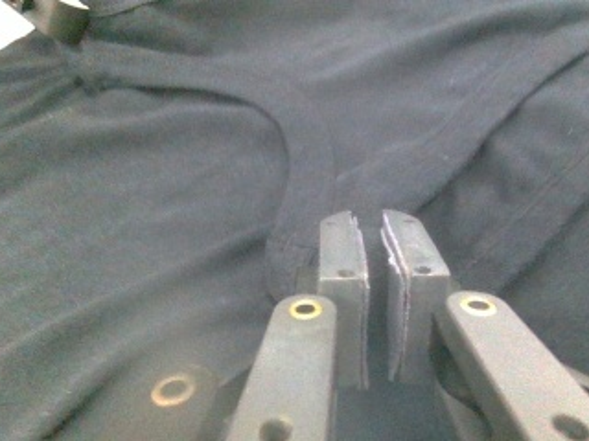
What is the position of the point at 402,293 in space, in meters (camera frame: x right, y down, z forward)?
(0.022, 0.015, 0.078)

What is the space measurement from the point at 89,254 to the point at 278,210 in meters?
0.059

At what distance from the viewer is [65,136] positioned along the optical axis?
173mm

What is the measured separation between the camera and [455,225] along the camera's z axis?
102 mm

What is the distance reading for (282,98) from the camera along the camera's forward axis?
154mm

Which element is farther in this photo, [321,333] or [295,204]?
[295,204]

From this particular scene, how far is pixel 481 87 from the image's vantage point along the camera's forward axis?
0.468 feet

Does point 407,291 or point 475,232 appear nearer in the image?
point 407,291

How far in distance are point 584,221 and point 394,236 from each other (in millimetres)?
74

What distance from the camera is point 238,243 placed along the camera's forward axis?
0.112 meters

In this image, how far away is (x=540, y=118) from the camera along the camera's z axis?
13.2 cm

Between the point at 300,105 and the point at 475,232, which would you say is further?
the point at 300,105

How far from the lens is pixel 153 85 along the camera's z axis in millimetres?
176

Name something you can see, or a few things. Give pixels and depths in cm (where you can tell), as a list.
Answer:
- cloth (538, 184): 12.2 cm
- neckline band (297, 173)

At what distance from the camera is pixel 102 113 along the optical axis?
0.179m

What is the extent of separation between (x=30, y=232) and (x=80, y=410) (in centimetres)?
7.7

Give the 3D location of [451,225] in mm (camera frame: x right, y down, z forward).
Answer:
(42, 1, 102)
